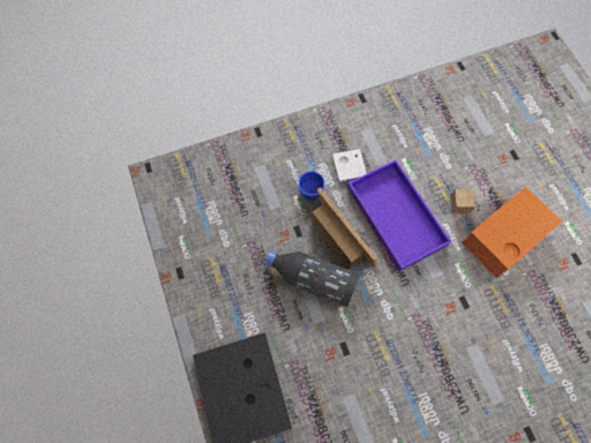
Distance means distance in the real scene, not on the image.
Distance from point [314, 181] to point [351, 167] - 85 mm
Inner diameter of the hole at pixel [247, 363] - 18 mm
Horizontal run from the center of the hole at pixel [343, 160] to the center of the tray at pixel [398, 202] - 165 mm
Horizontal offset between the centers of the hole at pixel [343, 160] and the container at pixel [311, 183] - 97 mm
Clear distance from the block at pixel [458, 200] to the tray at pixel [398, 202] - 48 mm
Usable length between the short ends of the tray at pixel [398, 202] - 200 mm
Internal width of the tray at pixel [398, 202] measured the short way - 108 mm
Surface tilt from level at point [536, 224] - 0°
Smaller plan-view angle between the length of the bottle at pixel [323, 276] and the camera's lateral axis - 22°
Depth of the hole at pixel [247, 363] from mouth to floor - 10 mm
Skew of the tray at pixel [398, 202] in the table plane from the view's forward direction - 27°
